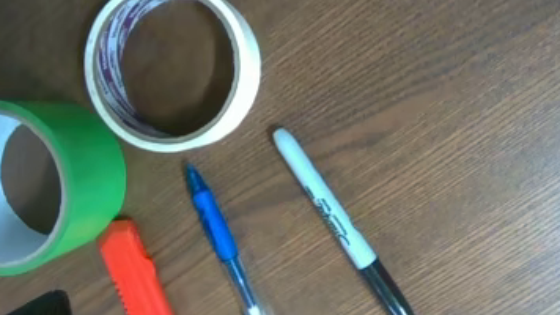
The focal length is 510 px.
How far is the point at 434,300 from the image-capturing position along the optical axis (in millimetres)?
276

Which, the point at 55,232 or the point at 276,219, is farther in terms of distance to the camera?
the point at 276,219

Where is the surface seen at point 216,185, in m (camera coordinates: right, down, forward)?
(-0.035, 0.015, 0.296)

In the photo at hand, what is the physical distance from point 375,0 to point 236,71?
0.272 feet

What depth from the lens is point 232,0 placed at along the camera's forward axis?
28.3 cm

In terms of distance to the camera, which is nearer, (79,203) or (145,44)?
(79,203)

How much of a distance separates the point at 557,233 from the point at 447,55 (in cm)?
11.0

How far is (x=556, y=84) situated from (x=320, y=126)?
125 millimetres

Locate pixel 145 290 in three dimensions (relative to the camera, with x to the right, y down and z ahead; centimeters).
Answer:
(-7.6, 7.5, 30.3)

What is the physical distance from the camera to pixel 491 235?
0.27m

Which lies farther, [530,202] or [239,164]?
[239,164]

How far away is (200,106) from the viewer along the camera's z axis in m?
0.29

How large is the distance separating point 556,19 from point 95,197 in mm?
257

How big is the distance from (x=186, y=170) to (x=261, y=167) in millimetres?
44

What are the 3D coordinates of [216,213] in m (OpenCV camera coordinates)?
(-0.035, 0.031, 0.290)

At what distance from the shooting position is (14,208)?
32.7 centimetres

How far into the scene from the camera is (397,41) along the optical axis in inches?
10.43

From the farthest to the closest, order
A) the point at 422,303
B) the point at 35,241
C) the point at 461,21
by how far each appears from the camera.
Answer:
1. the point at 35,241
2. the point at 422,303
3. the point at 461,21

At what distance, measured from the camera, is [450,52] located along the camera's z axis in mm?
259

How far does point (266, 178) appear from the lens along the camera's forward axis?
0.29m

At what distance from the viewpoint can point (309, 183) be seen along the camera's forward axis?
0.28 meters

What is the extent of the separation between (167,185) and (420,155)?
0.475 ft

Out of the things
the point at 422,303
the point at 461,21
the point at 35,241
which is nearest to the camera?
the point at 461,21
